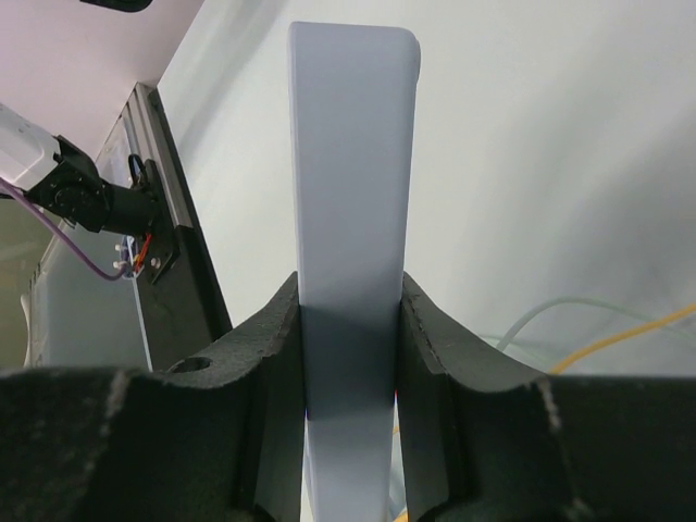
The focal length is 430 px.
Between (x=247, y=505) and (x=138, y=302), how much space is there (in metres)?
0.589

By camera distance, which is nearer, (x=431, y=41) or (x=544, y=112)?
(x=544, y=112)

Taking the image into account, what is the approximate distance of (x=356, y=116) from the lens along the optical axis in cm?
10.1

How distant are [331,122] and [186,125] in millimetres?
636

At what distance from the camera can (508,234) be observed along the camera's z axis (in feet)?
0.935

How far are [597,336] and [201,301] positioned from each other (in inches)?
15.66

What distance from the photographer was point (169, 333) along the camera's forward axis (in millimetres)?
497

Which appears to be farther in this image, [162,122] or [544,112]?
[162,122]

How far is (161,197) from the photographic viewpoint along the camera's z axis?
0.591 m

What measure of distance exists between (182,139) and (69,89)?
0.271 metres

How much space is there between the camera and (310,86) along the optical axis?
10.0 cm

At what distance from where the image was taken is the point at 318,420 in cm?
12.8

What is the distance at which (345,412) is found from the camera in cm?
12.9

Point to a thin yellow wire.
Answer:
(642, 330)

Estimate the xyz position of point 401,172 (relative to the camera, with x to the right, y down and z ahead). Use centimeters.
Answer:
(0.8, -1.6, 10.9)

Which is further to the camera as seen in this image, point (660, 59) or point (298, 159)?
point (660, 59)

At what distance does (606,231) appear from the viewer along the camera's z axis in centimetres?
24.7

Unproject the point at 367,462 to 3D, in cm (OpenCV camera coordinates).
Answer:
(-0.1, 7.8, 13.7)
